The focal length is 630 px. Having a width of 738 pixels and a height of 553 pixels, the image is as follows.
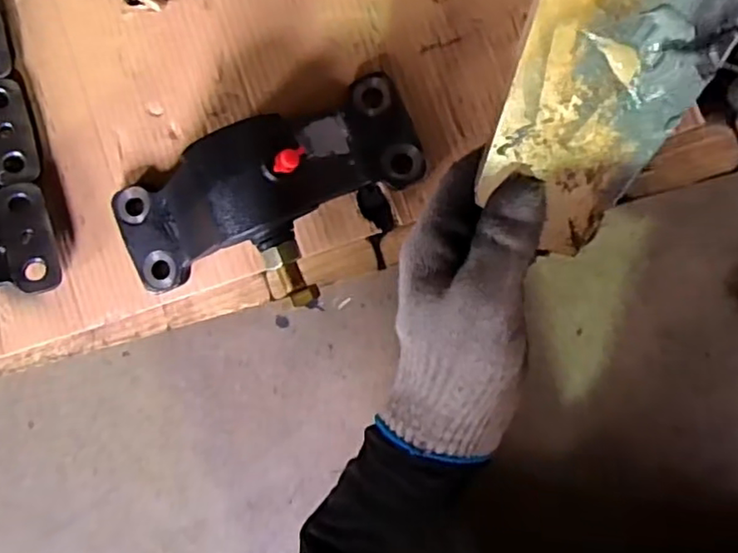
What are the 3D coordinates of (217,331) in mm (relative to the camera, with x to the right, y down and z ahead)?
(-147, 50, 603)

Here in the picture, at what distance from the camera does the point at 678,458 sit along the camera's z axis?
0.583 m

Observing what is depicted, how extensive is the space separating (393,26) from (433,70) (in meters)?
0.042

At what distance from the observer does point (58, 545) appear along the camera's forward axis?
650 mm

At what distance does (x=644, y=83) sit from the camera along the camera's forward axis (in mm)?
301

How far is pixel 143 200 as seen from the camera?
1.468ft

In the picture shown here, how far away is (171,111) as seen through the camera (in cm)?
45.5

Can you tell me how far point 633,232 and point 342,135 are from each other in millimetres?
283

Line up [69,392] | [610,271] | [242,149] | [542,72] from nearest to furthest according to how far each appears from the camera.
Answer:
[542,72], [242,149], [610,271], [69,392]

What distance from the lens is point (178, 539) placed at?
627 millimetres

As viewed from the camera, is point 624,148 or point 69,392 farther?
point 69,392

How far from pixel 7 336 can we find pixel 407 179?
0.345 meters

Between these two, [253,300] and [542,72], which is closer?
[542,72]

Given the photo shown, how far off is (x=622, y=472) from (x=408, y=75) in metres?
0.398

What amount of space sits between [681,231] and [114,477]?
1.899ft

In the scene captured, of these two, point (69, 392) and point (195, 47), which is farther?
point (69, 392)

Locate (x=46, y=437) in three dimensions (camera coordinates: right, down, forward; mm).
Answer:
(-330, 161, 639)

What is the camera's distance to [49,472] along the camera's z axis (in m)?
0.643

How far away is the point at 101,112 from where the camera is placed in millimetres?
459

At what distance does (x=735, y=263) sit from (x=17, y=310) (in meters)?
0.589

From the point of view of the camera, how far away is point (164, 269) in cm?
45.7

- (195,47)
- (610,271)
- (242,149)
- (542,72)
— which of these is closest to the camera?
(542,72)

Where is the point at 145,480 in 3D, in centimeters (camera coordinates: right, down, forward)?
(-22.3, 19.8, 63.4)
